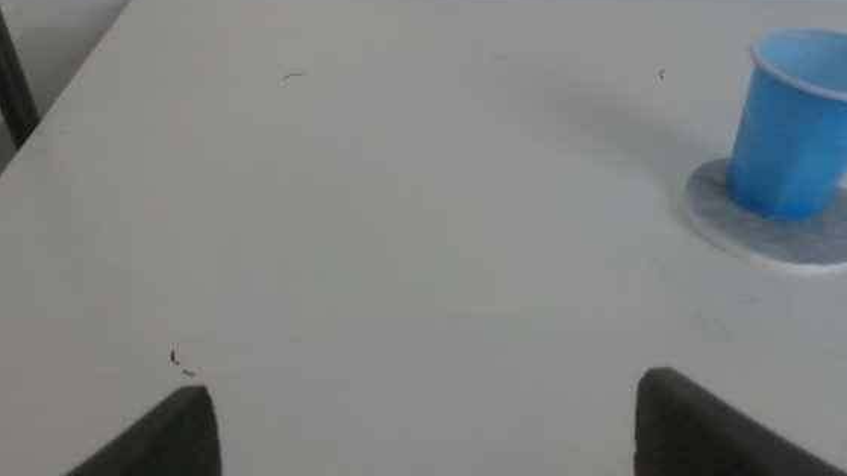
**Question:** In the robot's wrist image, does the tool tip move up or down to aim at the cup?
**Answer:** Up

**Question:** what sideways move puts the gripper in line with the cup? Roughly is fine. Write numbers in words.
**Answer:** Right seventeen centimetres

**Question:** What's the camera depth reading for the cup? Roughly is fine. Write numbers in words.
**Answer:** Twenty-nine centimetres

